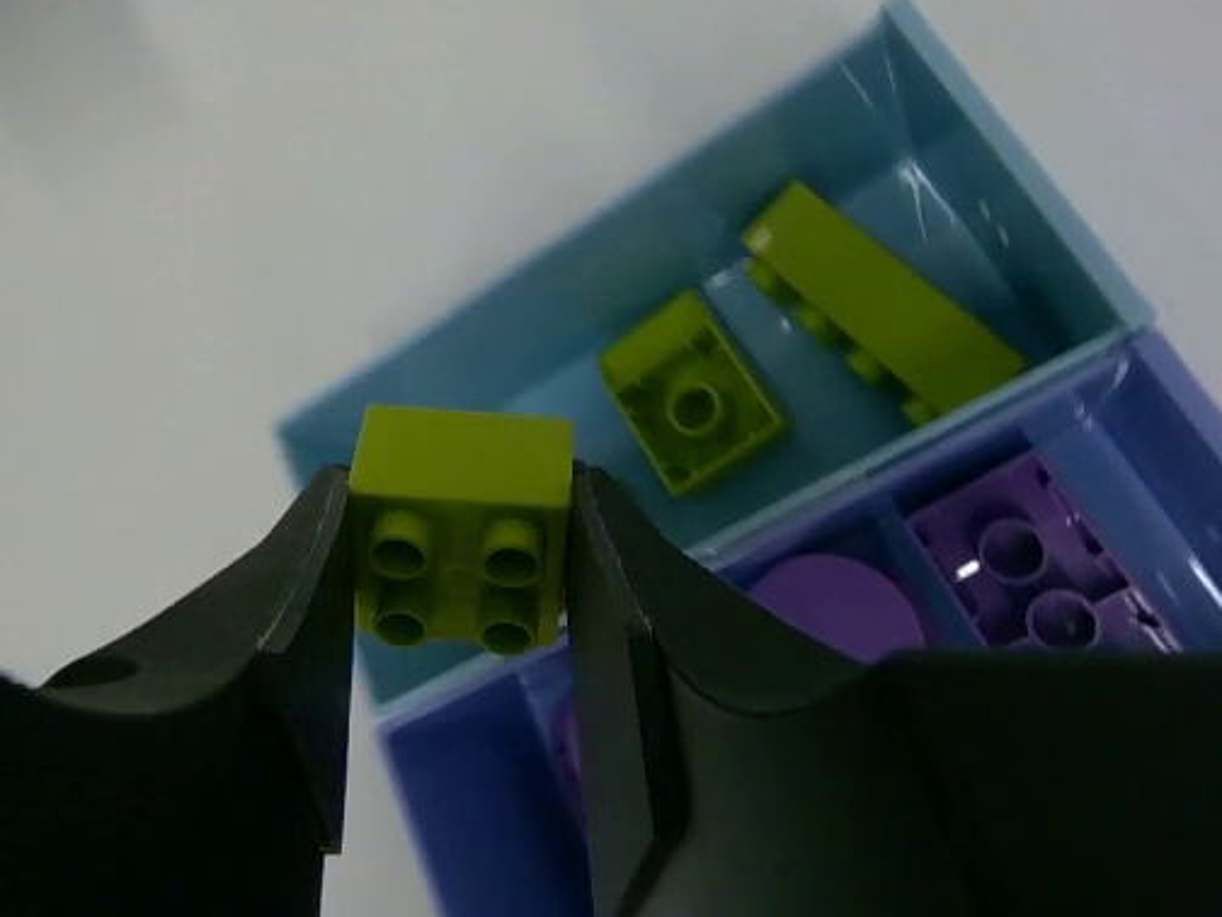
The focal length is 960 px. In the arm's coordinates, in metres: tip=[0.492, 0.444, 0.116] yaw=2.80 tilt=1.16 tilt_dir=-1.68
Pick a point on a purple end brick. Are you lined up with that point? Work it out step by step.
Purple end brick: pixel (1029, 566)
Going straight down, the gripper lands at: (465, 485)
Offset right in the image ≈ 0.080 m
Offset up in the image ≈ -0.012 m
Image right, in the arm's axes = (cos(yaw), sin(yaw)) = (cos(2.80), sin(2.80)) = (-0.942, 0.335)
Image up, in the arm's axes = (-sin(yaw), cos(yaw)) = (-0.335, -0.942)
Move = offset right · image right + offset up · image up = 0.080 · (-0.942, 0.335) + (-0.012) · (-0.335, -0.942) = (-0.071, 0.038) m
Goal = tip + move = (0.492, 0.444) + (-0.071, 0.038) = (0.421, 0.482) m
Distance to move = √((-0.071)² + 0.038²) = 0.081 m
Lined up (within 0.02 m)? 0.081 ≥ 0.02, so no
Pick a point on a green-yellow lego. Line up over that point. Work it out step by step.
Green-yellow lego: pixel (457, 493)
Going straight down, the gripper lands at: (465, 485)
Offset right in the image ≈ 0.008 m
Offset up in the image ≈ -0.004 m
Image right, in the arm's axes = (cos(yaw), sin(yaw)) = (cos(2.80), sin(2.80)) = (-0.942, 0.335)
Image up, in the arm's axes = (-sin(yaw), cos(yaw)) = (-0.335, -0.942)
Move = offset right · image right + offset up · image up = 0.008 · (-0.942, 0.335) + (-0.004) · (-0.335, -0.942) = (-0.006, 0.006) m
Goal = tip + move = (0.492, 0.444) + (-0.006, 0.006) = (0.486, 0.450) m
Distance to move = √((-0.006)² + 0.006²) = 0.008 m
Lined up already (within 0.02 m)? 0.008 < 0.02, so yes
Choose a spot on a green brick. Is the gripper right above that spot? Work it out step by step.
Green brick: pixel (699, 413)
Going straight down, the gripper lands at: (465, 485)
Offset right in the image ≈ 0.013 m
Offset up in the image ≈ 0.025 m
Image right, in the arm's axes = (cos(yaw), sin(yaw)) = (cos(2.80), sin(2.80)) = (-0.942, 0.335)
Image up, in the arm's axes = (-sin(yaw), cos(yaw)) = (-0.335, -0.942)
Move = offset right · image right + offset up · image up = 0.013 · (-0.942, 0.335) + 0.025 · (-0.335, -0.942) = (-0.021, -0.019) m
Goal = tip + move = (0.492, 0.444) + (-0.021, -0.019) = (0.471, 0.425) m
Distance to move = √((-0.021)² + (-0.019)²) = 0.028 m
Lined up (within 0.02 m)? 0.028 ≥ 0.02, so no
